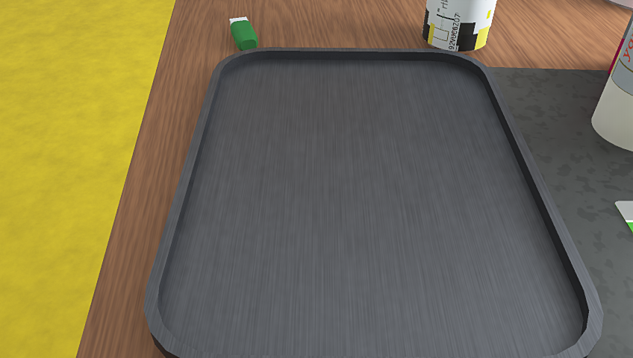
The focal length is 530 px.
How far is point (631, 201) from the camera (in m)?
0.338
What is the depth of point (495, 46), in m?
0.501
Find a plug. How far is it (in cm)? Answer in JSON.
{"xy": [243, 33], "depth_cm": 48.4}
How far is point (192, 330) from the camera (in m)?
0.261
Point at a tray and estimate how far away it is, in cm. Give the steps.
Pixel: (364, 218)
Opposite edges: (172, 202), (554, 202)
Size in pixels = 554 - 172 = 382 px
Real size: about 23.1 cm
Depth = focal length * real size / size in pixels = 530 * 23.1 / 382 = 32.0 cm
